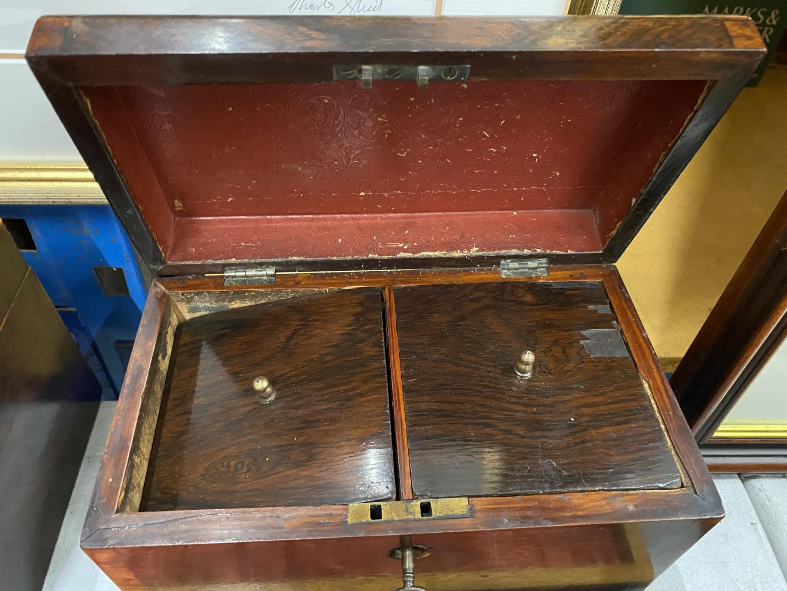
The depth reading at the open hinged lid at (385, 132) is 0.28 m.
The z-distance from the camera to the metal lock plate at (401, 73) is 0.23 m.
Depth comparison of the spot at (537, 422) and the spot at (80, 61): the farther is the spot at (537, 422).
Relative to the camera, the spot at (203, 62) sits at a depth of 0.22 m.
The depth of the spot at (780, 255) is 0.29 m.
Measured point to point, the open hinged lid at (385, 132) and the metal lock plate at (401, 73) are 0.06 m apart.
